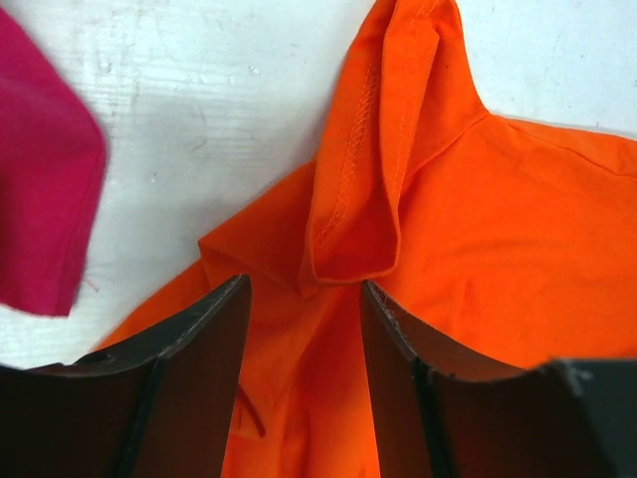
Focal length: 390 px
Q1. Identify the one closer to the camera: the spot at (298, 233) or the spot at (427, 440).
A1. The spot at (427, 440).

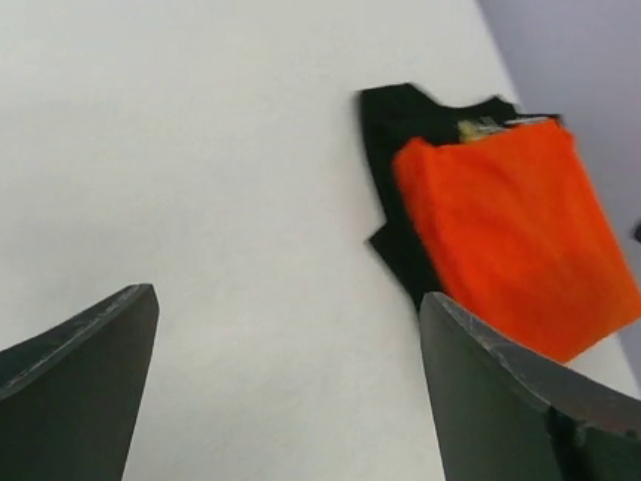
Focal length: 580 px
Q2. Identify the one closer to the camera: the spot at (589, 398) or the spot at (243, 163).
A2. The spot at (589, 398).

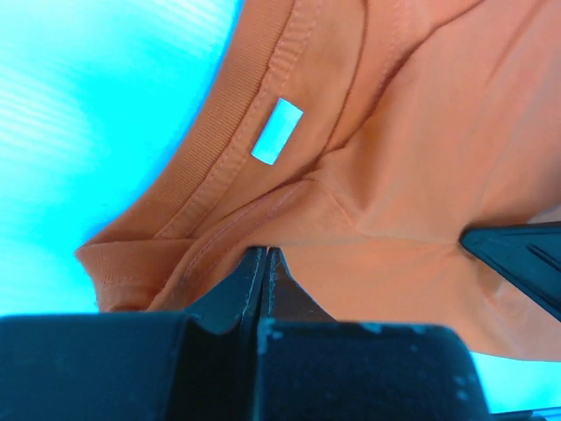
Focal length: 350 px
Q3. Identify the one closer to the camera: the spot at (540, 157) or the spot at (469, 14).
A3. The spot at (469, 14).

